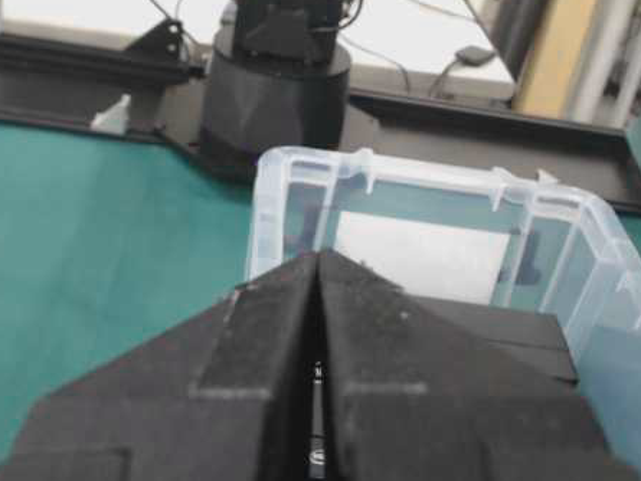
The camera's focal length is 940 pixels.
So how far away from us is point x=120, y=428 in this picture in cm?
8.6 cm

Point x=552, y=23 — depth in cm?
206.9 cm

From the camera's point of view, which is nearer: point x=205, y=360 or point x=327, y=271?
point x=205, y=360

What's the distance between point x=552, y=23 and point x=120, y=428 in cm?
211.2 cm

